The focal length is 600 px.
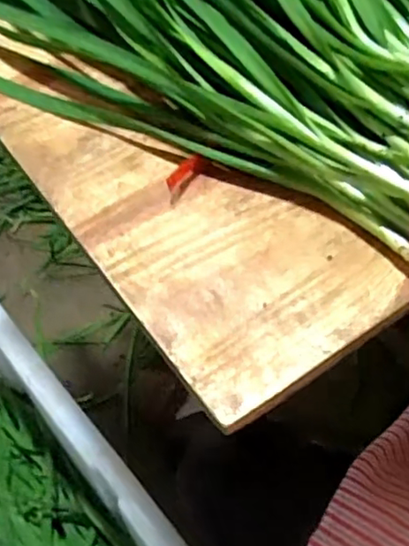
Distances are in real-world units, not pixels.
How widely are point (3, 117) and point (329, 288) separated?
0.712 ft

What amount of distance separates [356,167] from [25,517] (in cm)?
45.7

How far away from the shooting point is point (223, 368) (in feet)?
0.830

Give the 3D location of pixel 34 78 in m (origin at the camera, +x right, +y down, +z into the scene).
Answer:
(-0.100, -0.113, 0.389)

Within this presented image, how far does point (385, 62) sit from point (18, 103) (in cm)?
21.1

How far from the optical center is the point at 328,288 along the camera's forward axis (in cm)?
27.3

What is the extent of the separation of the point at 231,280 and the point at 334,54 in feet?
0.387

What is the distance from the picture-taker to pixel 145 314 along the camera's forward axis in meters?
0.275

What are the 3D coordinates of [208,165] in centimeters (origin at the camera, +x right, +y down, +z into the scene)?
(0.3, -5.4, 32.3)

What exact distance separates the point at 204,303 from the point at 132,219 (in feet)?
0.215

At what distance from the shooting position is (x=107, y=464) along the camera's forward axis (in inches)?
18.16

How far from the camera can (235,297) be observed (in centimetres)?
27.5

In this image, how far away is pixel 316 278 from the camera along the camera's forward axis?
0.277 meters

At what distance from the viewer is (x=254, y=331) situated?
263 mm

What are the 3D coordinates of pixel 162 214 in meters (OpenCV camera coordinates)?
(-0.020, -0.027, 0.312)

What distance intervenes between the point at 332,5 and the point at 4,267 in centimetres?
93.5

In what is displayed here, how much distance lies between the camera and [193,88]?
0.324m

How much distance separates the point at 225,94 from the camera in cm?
31.5
